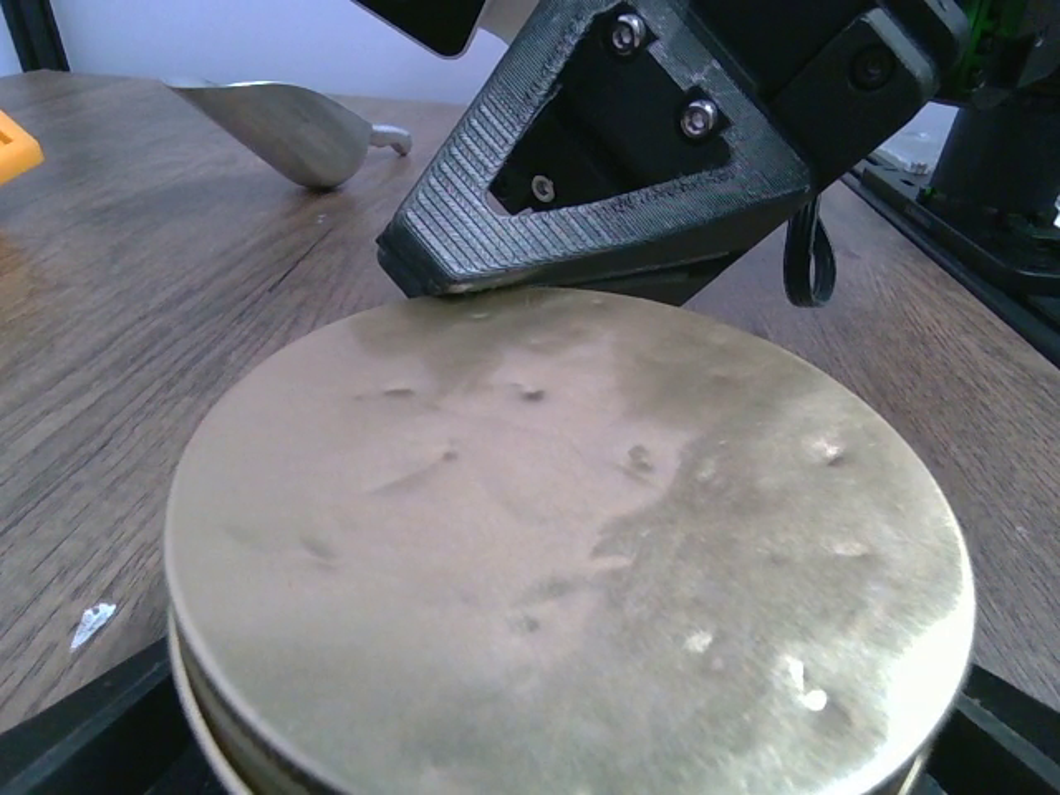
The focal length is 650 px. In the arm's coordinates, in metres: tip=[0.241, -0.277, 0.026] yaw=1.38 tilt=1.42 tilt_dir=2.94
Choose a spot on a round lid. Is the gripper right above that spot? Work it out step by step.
Round lid: pixel (557, 542)
Going straight down, the gripper lands at: (540, 639)
Offset right in the image ≈ -0.001 m
Offset up in the image ≈ -0.015 m, after correcting for the viewing angle (in raw pixels, the point is above the landing spot)
Image right, in the arm's axes = (cos(yaw), sin(yaw)) = (cos(1.38), sin(1.38)) = (0.190, 0.982)
Image up, in the arm's axes = (-sin(yaw), cos(yaw)) = (-0.982, 0.190)
Move = offset right × image right + offset up × image up = -0.001 × (0.190, 0.982) + (-0.015) × (-0.982, 0.190) = (0.015, -0.004) m
New position = tip + move = (0.241, -0.277) + (0.015, -0.004) = (0.256, -0.281) m
Length of the move = √(0.015² + (-0.004)²) = 0.016 m
Lined up (within 0.02 m)? 0.016 < 0.02, so yes
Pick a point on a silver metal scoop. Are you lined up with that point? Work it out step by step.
Silver metal scoop: pixel (295, 128)
Going straight down, the gripper lands at: (540, 639)
Offset right in the image ≈ -0.119 m
Offset up in the image ≈ 0.272 m
Image right, in the arm's axes = (cos(yaw), sin(yaw)) = (cos(1.38), sin(1.38)) = (0.190, 0.982)
Image up, in the arm's axes = (-sin(yaw), cos(yaw)) = (-0.982, 0.190)
Move = offset right × image right + offset up × image up = -0.119 × (0.190, 0.982) + 0.272 × (-0.982, 0.190) = (-0.290, -0.065) m
New position = tip + move = (0.241, -0.277) + (-0.290, -0.065) = (-0.049, -0.342) m
Length of the move = √((-0.290)² + (-0.065)²) = 0.297 m
Lined up (within 0.02 m)? 0.297 ≥ 0.02, so no
